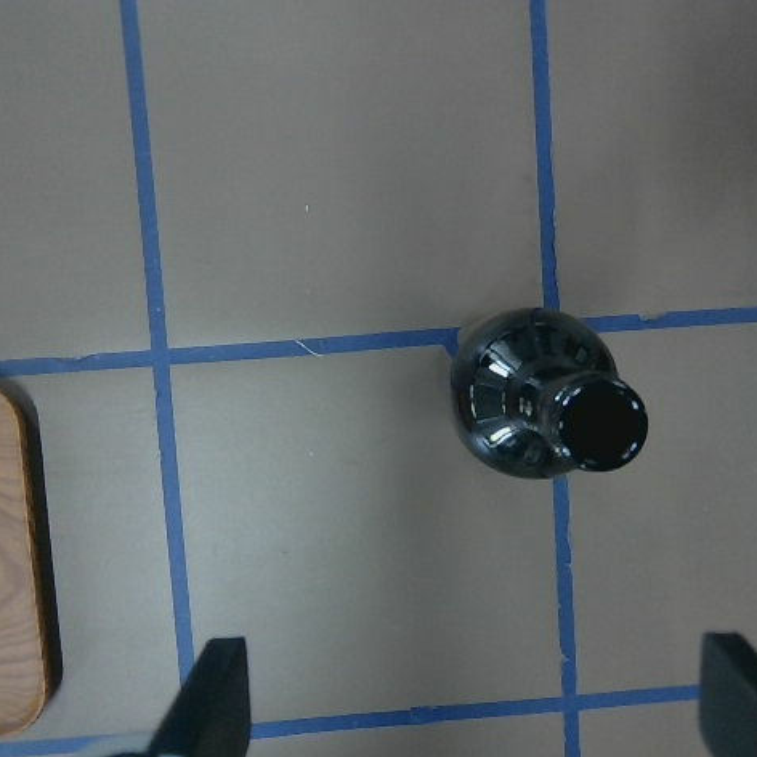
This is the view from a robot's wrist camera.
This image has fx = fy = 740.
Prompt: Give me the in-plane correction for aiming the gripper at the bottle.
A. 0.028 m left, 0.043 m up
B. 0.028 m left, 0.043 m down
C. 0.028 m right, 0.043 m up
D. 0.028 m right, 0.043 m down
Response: C.

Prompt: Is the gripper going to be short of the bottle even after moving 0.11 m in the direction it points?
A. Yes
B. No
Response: B.

